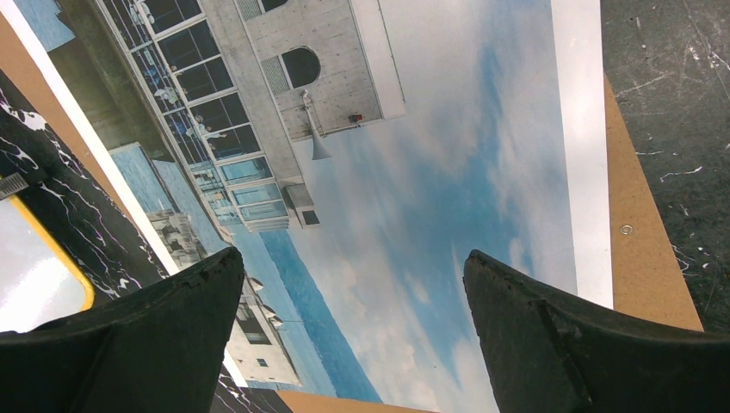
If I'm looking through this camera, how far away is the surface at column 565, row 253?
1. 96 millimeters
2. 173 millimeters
2
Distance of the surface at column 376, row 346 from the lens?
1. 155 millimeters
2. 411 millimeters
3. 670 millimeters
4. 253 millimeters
4
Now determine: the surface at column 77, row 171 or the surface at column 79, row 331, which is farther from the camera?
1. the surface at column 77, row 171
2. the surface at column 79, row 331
1
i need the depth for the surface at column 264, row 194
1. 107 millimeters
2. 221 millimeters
2
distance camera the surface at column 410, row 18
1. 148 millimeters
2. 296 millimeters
1
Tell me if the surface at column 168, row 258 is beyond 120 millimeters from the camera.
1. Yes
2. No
1
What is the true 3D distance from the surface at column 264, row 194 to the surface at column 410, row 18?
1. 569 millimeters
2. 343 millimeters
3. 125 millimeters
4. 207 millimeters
3
